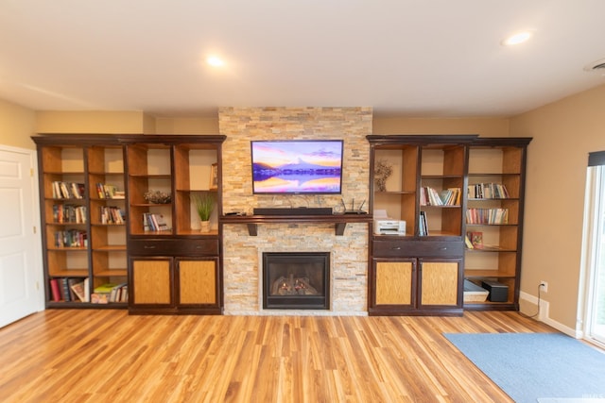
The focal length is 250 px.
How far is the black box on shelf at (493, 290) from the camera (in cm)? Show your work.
Opposite edges: (481, 286), (508, 286)
Real size: about 35.5 cm
Size in pixels = 508 - 481 = 27 px
Distance from the camera = focal length * real size / size in pixels = 250 * 35.5 / 27 = 328.7 cm
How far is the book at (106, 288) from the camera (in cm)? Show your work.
Opposite edges: (93, 292), (117, 284)
Real size: about 34.1 cm
Size in pixels = sqrt((117 - 93)^2 + (292 - 284)^2) = 25 px
Distance from the camera = focal length * real size / size in pixels = 250 * 34.1 / 25 = 341.0 cm
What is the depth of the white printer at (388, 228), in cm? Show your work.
Opposite edges: (374, 226), (406, 227)
Real size: about 40.7 cm
Size in pixels = sqrt((406 - 374)^2 + (227 - 226)^2) = 32 px
Distance from the camera = focal length * real size / size in pixels = 250 * 40.7 / 32 = 318.0 cm
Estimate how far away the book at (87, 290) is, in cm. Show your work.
Opposite edges: (86, 278), (87, 302)
Real size: about 32.3 cm
Size in pixels = sqrt((87 - 86)^2 + (302 - 278)^2) = 24 px
Distance from the camera = focal length * real size / size in pixels = 250 * 32.3 / 24 = 336.5 cm
